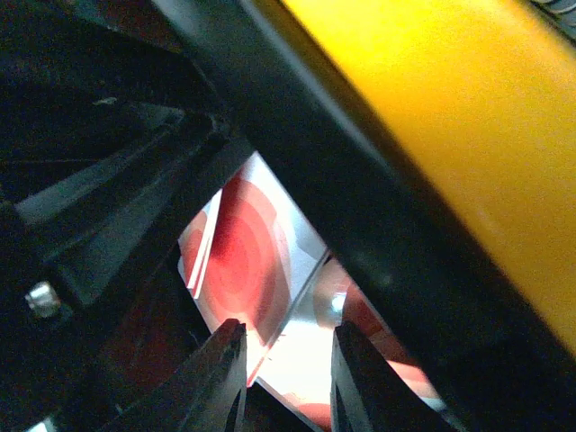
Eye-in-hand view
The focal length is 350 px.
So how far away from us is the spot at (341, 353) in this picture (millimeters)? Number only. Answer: 77
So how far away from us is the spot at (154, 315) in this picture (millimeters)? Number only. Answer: 127
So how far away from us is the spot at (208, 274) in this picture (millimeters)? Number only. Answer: 122
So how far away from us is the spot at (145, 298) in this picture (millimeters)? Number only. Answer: 126
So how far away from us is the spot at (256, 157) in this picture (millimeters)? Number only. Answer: 100
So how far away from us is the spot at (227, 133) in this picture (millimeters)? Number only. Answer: 84
